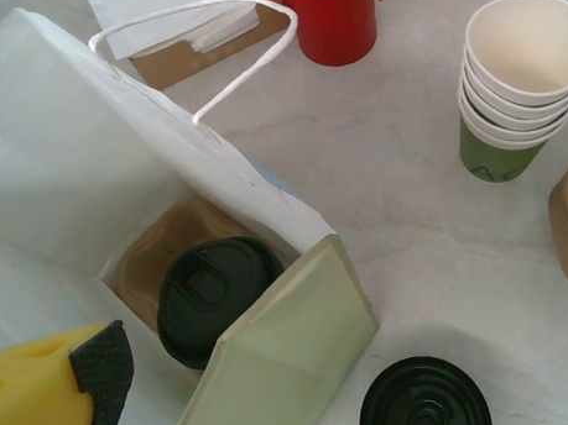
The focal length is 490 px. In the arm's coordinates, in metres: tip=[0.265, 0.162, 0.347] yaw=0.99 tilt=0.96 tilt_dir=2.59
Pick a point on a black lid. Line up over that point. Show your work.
Black lid: pixel (422, 412)
Where the gripper would land: (380, 406)
Gap right in the picture: about 0.030 m
Gap up in the picture: about -0.003 m
Picture right, in the arm's axes = (cos(yaw), sin(yaw)) = (cos(0.99), sin(0.99)) = (0.549, 0.836)
Picture up, in the arm's axes = (-sin(yaw), cos(yaw)) = (-0.836, 0.549)
Move = gap right * picture right + gap up * picture up = 0.030 * (0.549, 0.836) + (-0.003) * (-0.836, 0.549) = (0.019, 0.023) m
New position = tip + move = (0.265, 0.162) + (0.019, 0.023) = (0.284, 0.185) m
Distance to move = sqrt(0.019^2 + 0.023^2) = 0.030 m
Lined up before moving (within 0.02 m)? 0.030 >= 0.02, so no
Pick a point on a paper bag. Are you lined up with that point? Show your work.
Paper bag: pixel (76, 155)
Where the gripper would land: (380, 406)
Gap right in the picture: about -0.191 m
Gap up in the picture: about 0.145 m
Picture right, in the arm's axes = (cos(yaw), sin(yaw)) = (cos(0.99), sin(0.99)) = (0.549, 0.836)
Picture up, in the arm's axes = (-sin(yaw), cos(yaw)) = (-0.836, 0.549)
Move = gap right * picture right + gap up * picture up = -0.191 * (0.549, 0.836) + 0.145 * (-0.836, 0.549) = (-0.226, -0.080) m
New position = tip + move = (0.265, 0.162) + (-0.226, -0.080) = (0.039, 0.082) m
Distance to move = sqrt((-0.226)^2 + (-0.080)^2) = 0.240 m
Lined up (within 0.02 m)? 0.240 >= 0.02, so no
